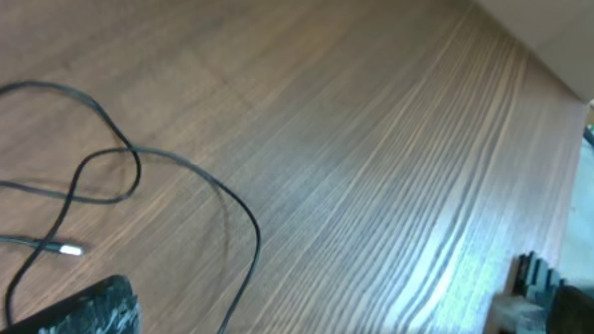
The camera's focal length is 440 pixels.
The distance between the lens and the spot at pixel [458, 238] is 48.2 cm.
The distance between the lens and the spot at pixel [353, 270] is 41.9 cm.
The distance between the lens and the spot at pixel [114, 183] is 37.5 cm.
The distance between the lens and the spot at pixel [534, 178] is 57.8 cm.
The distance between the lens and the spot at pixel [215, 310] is 36.2 cm.
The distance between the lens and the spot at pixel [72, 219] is 35.4 cm.
